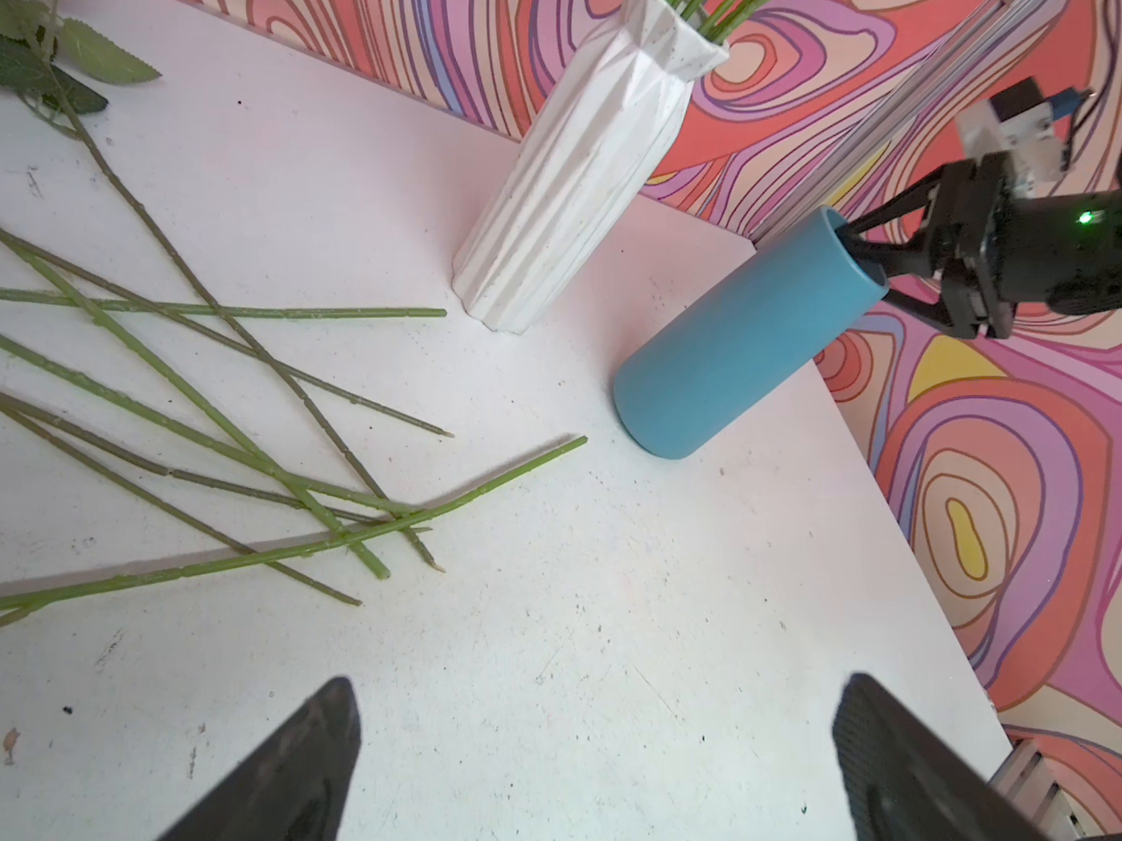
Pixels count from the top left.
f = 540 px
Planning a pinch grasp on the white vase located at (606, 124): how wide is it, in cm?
About 7.8 centimeters.
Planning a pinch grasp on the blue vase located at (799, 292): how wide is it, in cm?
About 8.4 centimeters.
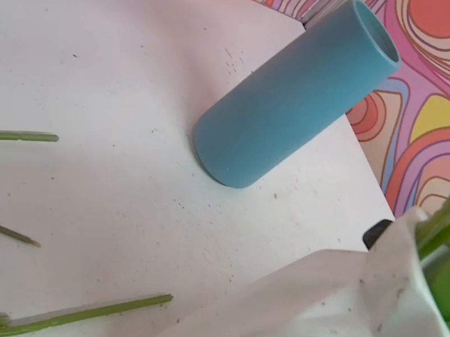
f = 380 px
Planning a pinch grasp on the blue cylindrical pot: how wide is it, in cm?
About 8.0 centimeters.
